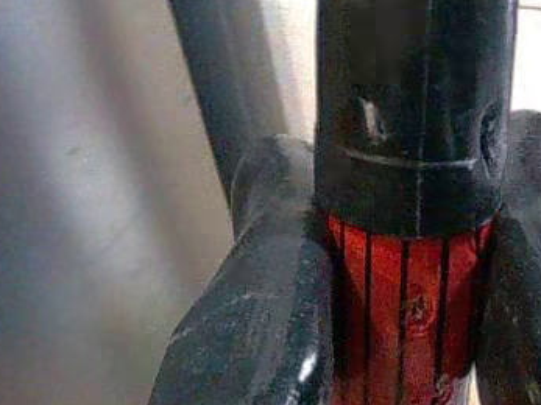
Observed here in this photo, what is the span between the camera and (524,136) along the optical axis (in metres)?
0.085

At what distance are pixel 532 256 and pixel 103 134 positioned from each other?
39.2cm

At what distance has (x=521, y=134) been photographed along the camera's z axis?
3.36 inches

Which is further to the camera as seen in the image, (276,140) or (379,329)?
(276,140)

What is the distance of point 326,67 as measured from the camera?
6.8 cm

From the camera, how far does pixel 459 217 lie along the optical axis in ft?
0.227

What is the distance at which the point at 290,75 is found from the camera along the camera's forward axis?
543 mm

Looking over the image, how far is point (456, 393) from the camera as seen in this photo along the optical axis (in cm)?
8.5

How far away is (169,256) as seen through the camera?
19.42 inches

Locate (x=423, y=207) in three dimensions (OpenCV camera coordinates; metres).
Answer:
(0.017, 0.001, 0.068)

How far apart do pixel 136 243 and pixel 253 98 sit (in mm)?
202

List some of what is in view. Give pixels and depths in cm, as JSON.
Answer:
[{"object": "ribbed red handle", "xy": [399, 363], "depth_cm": 8.1}]

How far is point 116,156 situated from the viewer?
0.443 meters

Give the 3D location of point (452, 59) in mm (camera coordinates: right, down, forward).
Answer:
(18, -14, 62)

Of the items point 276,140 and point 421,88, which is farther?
point 276,140

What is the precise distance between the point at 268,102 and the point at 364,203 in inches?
20.78

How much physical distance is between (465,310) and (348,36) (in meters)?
0.036

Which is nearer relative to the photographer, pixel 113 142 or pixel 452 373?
pixel 452 373
